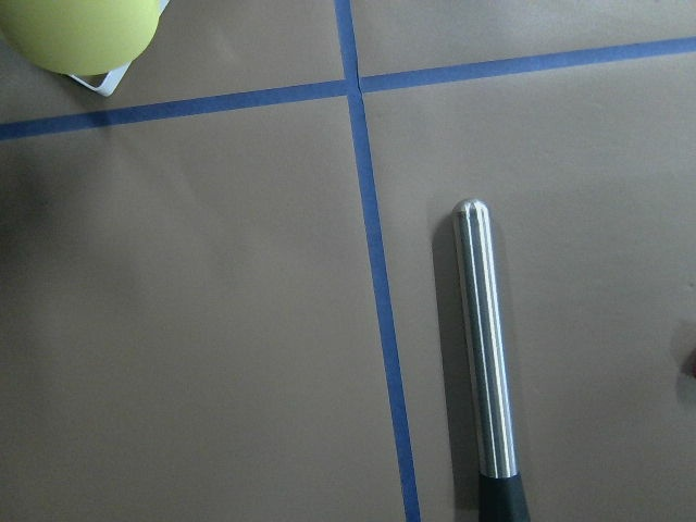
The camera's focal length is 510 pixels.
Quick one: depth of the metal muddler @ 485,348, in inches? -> 12.5 inches.
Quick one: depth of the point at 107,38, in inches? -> 8.6 inches.
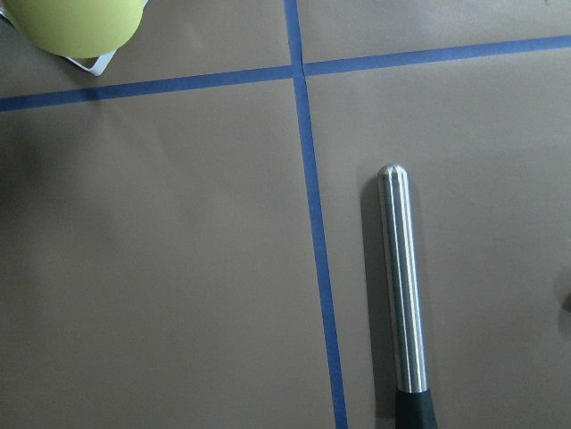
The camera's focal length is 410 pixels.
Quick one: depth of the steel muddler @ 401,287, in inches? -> 12.5 inches.
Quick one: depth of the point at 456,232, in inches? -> 13.2 inches.
